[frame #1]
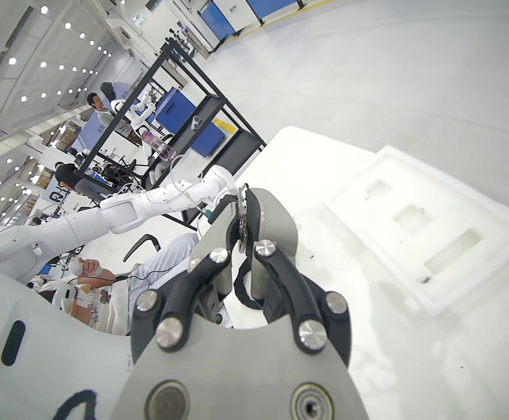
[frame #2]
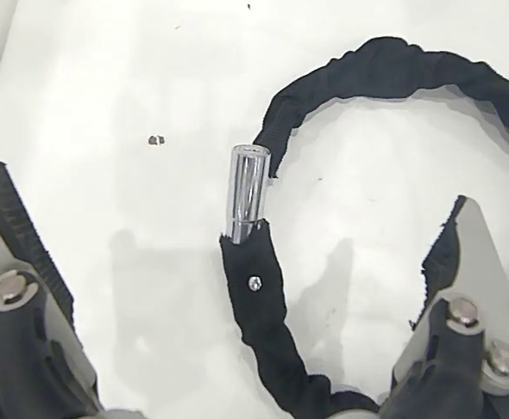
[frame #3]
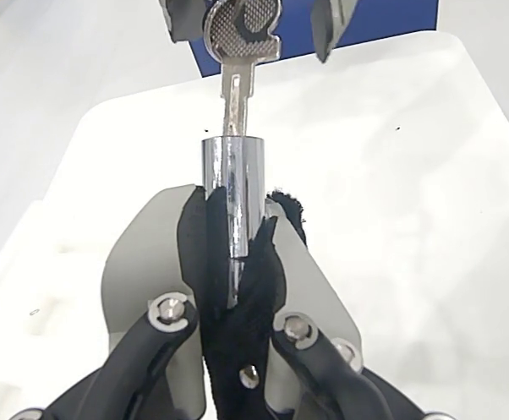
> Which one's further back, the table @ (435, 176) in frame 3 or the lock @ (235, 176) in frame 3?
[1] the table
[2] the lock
1
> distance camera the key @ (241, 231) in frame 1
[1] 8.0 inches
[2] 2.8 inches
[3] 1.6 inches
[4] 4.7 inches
4
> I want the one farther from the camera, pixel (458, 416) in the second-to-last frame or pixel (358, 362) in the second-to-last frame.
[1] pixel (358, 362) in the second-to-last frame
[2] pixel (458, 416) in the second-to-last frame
1
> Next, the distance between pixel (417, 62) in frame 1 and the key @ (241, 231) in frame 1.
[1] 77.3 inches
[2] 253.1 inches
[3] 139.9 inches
1
